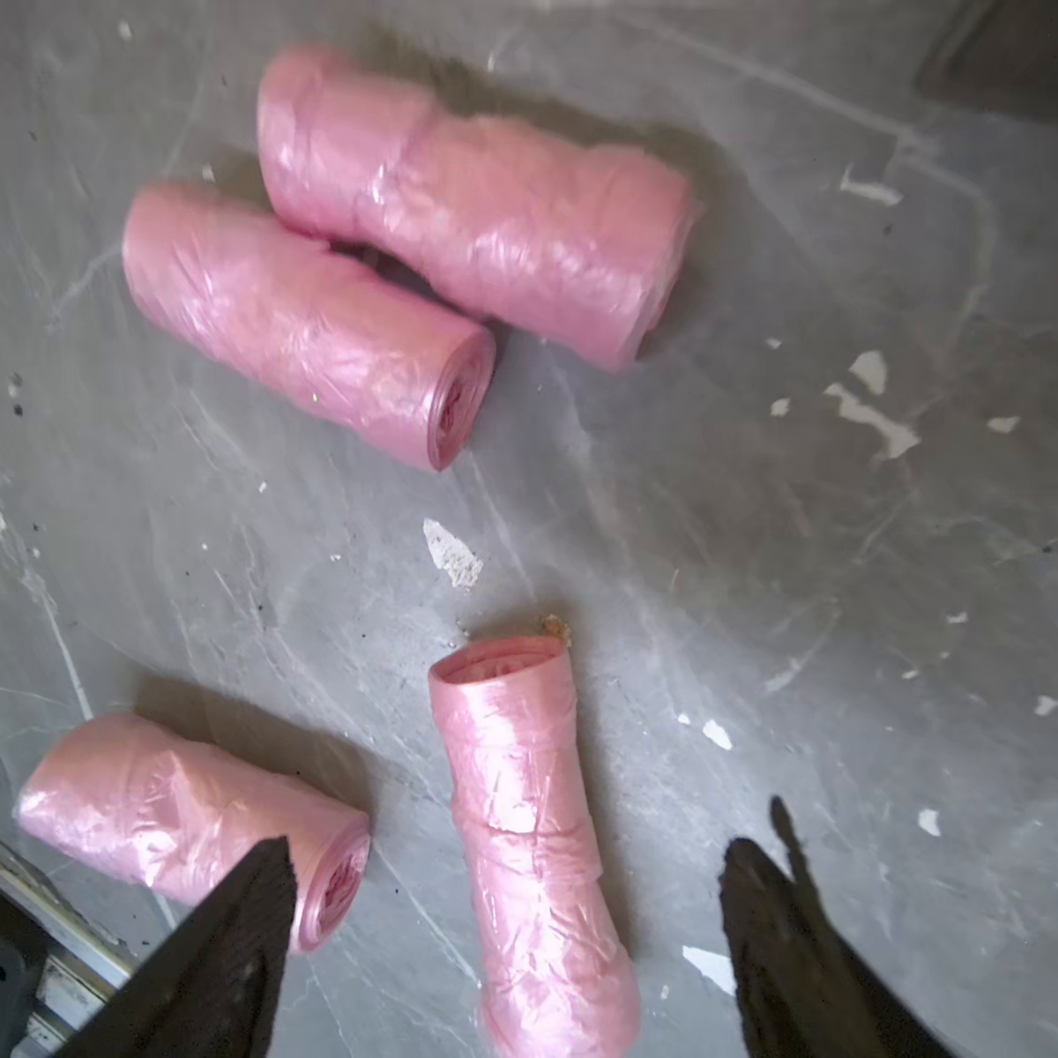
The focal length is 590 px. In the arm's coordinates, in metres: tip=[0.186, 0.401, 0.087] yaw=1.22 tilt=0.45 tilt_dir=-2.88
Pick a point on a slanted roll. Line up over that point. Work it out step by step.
Slanted roll: at (529, 852)
Going straight down, the gripper lands at: (551, 727)
Offset right in the image ≈ -0.005 m
Offset up in the image ≈ -0.028 m
Image right, in the arm's axes = (cos(yaw), sin(yaw)) = (cos(1.22), sin(1.22)) = (0.344, 0.939)
Image up, in the arm's axes = (-sin(yaw), cos(yaw)) = (-0.939, 0.344)
Move = offset right × image right + offset up × image up = -0.005 × (0.344, 0.939) + (-0.028) × (-0.939, 0.344) = (0.025, -0.014) m
Target = tip + move = (0.186, 0.401) + (0.025, -0.014) = (0.211, 0.387) m
Distance to move = √(0.025² + (-0.014)²) = 0.029 m
Lined up before the move (within 0.02 m)? 0.029 ≥ 0.02, so no
